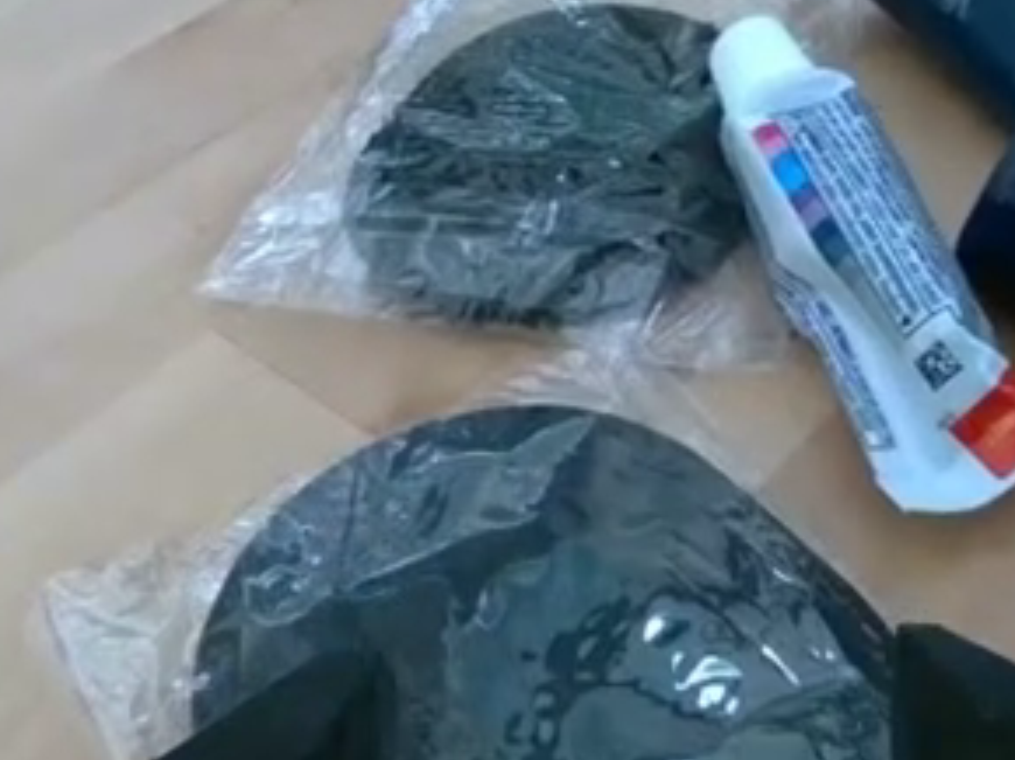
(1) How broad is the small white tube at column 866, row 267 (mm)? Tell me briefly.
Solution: Roughly 24 millimetres.
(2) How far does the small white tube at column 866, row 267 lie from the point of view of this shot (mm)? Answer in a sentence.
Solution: The small white tube at column 866, row 267 sits about 152 millimetres away.
